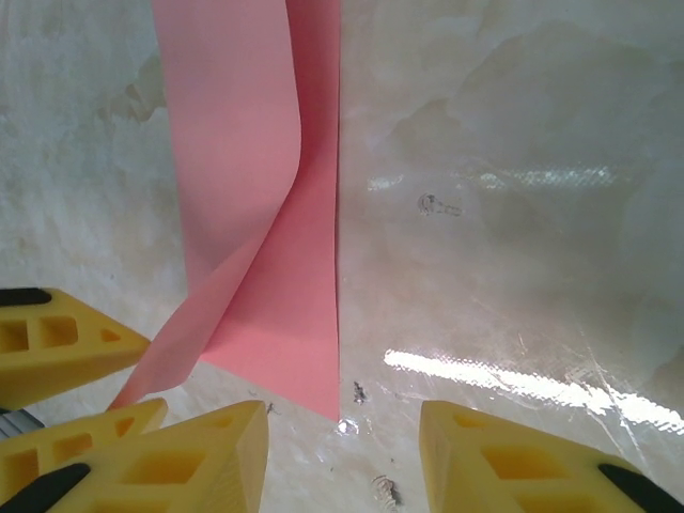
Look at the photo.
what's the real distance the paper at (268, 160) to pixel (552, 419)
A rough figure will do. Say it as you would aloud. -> five inches
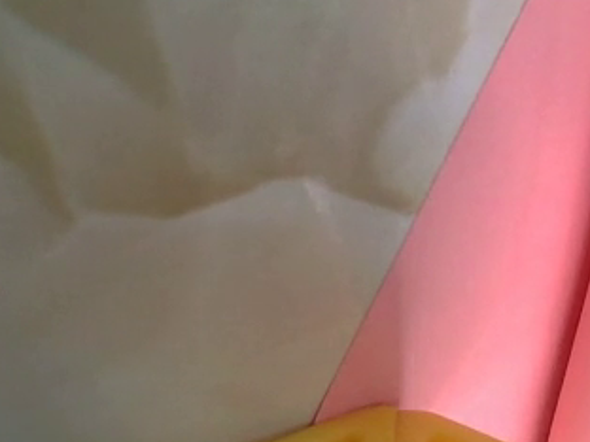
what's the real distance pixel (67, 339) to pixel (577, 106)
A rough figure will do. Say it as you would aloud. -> two inches
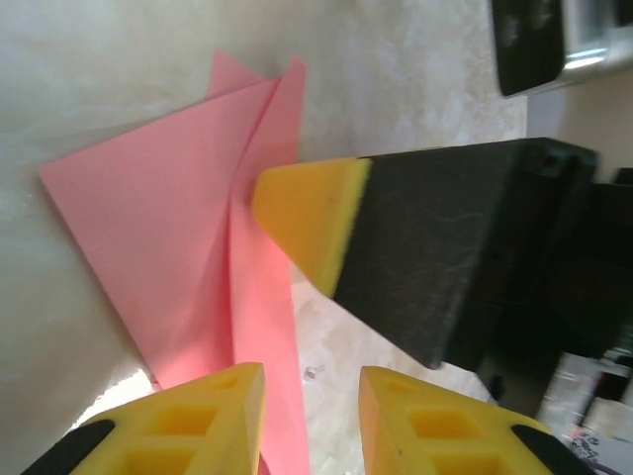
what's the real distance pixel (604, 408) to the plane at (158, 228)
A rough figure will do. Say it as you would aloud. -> four inches
